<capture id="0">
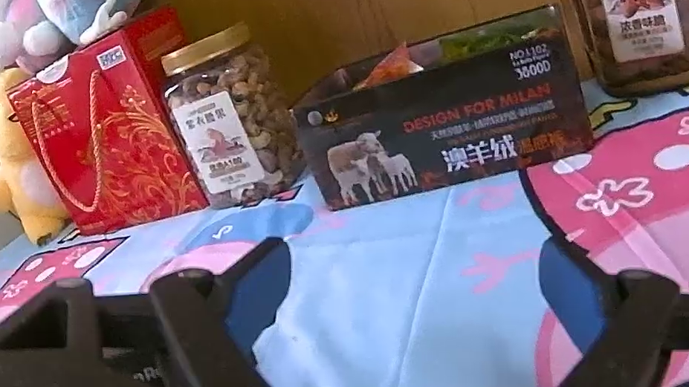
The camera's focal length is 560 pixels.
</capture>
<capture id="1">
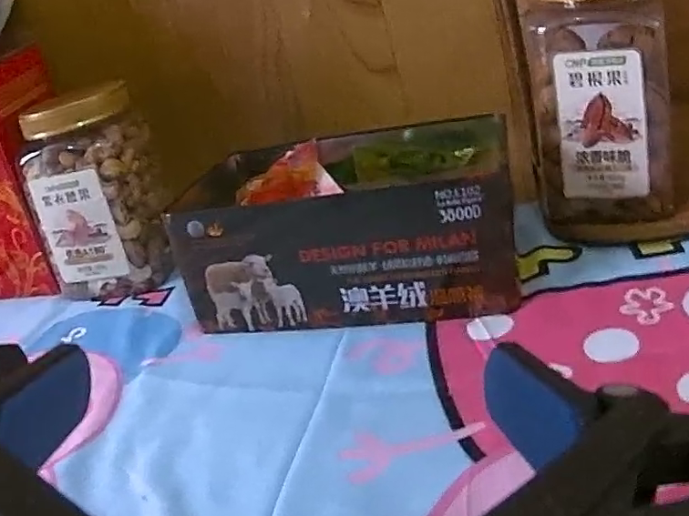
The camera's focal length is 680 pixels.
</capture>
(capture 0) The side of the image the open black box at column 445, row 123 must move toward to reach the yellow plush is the left.
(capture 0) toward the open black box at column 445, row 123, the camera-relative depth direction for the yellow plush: closer
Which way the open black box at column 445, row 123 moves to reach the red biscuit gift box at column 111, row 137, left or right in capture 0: left.
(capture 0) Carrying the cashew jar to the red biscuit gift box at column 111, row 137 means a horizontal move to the left in the frame.
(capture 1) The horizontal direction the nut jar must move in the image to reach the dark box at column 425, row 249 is right.
